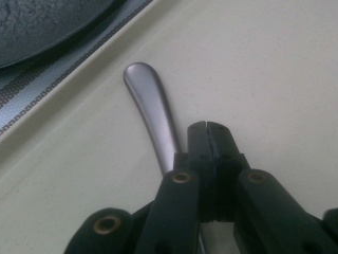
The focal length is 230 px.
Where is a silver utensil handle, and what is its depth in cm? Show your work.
Location: (150, 104)
Edge pixels: (143, 120), (169, 110)
Apparent size = √((169 - 143)² + (120 - 110)²) = 28 px
Real size ≈ 1.4 cm
Distance from the camera = focal length × real size / apparent size = 230 × 1.4 / 28 = 11.5 cm
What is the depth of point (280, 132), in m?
0.118
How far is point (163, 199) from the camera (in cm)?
6.1
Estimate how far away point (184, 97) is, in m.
0.127
